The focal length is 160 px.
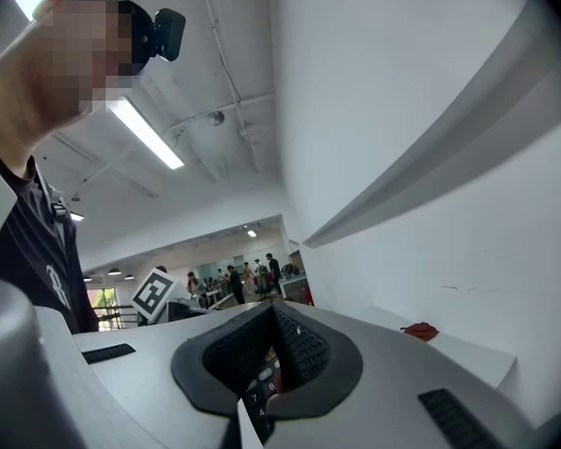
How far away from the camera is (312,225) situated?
1.465m

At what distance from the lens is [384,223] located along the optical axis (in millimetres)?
685

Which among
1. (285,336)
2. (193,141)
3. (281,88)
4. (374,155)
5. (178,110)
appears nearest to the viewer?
(285,336)

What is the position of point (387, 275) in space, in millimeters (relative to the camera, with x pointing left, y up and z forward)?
(-580, -272, 749)

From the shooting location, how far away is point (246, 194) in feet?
8.548

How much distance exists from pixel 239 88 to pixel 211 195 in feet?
5.896

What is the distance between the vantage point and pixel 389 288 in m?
0.751

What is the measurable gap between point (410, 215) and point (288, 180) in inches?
66.03

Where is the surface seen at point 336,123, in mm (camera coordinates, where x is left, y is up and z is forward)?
(-239, 418, 578)

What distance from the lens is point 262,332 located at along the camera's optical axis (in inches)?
3.49

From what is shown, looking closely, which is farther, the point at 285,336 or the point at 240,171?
the point at 240,171

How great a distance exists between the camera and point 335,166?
2.372ft

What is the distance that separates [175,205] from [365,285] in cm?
303.0

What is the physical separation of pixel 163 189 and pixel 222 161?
140.5cm

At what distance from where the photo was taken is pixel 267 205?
2.576 metres

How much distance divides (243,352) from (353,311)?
165.0 centimetres

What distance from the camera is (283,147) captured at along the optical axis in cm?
175.2

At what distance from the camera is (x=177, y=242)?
7.794ft

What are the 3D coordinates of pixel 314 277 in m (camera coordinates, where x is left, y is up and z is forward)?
(-0.540, -0.824, 2.372)

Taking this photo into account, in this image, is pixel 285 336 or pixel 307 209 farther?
pixel 307 209

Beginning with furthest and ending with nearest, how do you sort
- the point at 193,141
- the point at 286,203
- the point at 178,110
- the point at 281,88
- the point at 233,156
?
the point at 286,203 → the point at 233,156 → the point at 193,141 → the point at 178,110 → the point at 281,88

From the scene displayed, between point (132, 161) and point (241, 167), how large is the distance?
1.748 meters

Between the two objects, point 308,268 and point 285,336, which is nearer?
point 285,336
